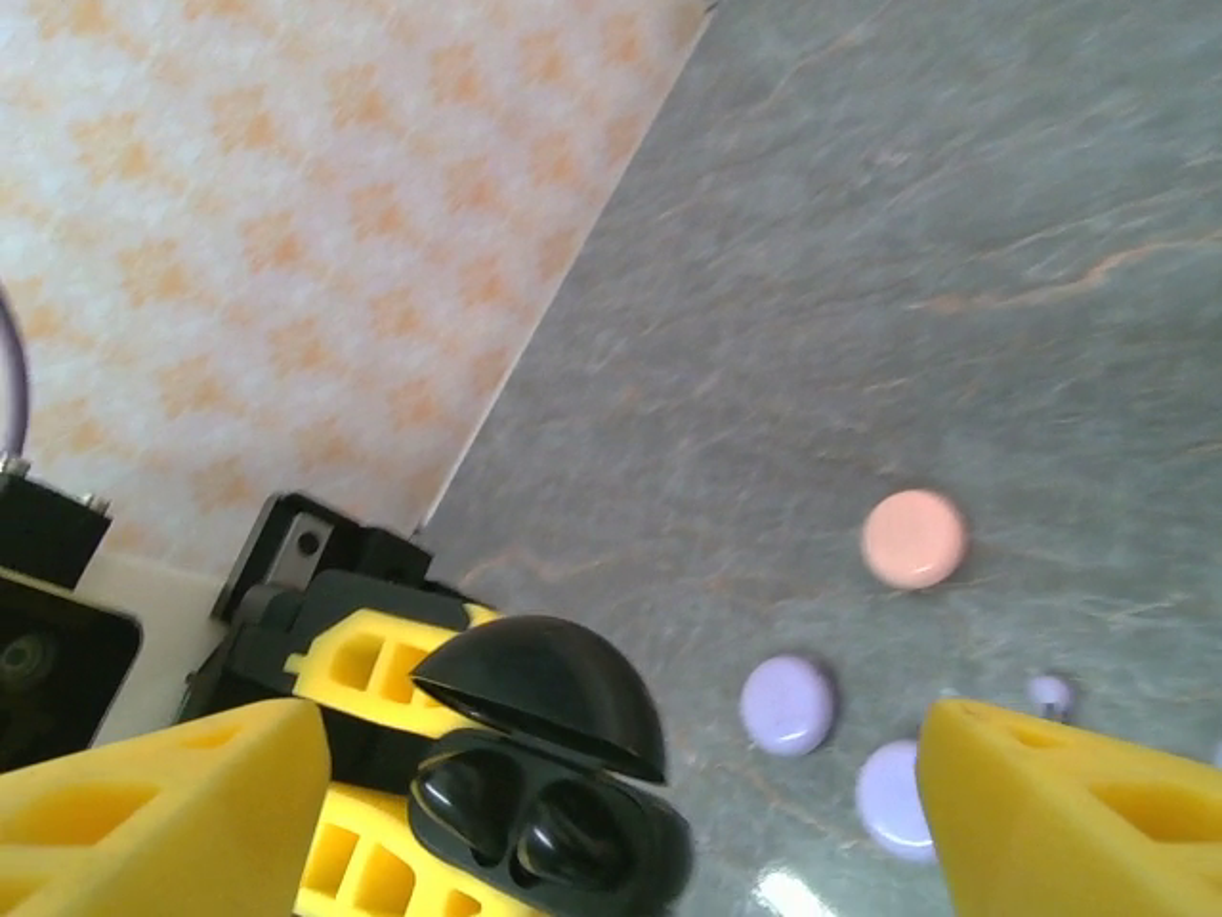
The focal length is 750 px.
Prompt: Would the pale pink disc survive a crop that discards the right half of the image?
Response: No

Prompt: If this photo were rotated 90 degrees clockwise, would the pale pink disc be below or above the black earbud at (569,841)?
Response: Below

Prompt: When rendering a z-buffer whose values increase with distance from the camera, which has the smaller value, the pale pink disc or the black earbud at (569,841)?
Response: The black earbud

